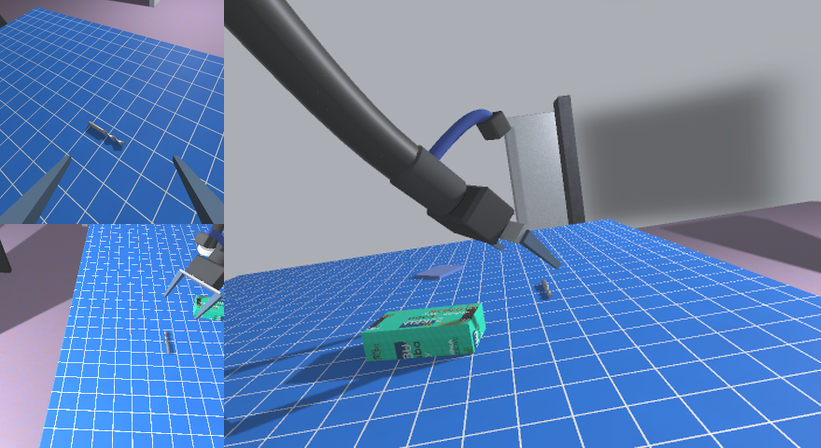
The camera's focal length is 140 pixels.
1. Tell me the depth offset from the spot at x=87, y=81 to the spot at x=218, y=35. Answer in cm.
Just about 116.2 centimetres.
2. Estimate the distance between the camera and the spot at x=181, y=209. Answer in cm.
It's 16.8 centimetres away.
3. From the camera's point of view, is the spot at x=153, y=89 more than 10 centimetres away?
yes
